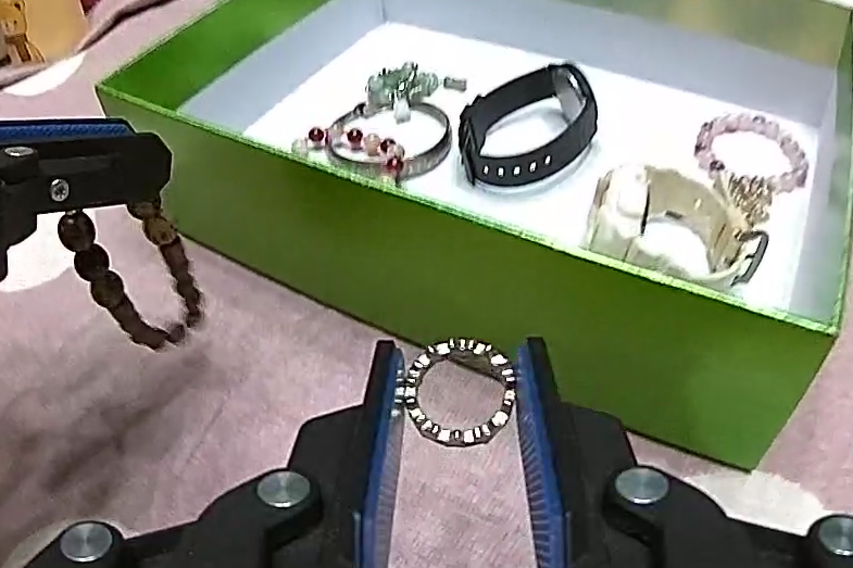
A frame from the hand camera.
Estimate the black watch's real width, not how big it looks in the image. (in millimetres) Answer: 67
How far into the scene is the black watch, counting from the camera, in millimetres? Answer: 314
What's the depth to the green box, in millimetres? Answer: 166
